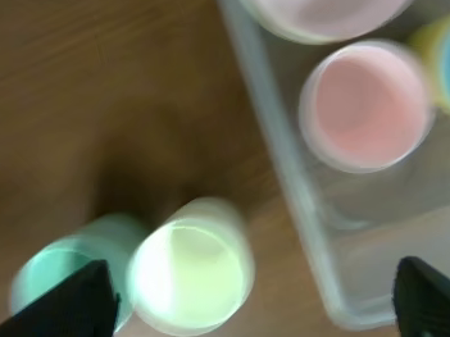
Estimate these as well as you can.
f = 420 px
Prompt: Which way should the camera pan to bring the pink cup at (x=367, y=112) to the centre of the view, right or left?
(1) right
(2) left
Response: (1) right

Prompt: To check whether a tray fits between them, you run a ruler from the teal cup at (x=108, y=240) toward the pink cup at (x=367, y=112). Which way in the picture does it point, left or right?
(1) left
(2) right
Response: (2) right

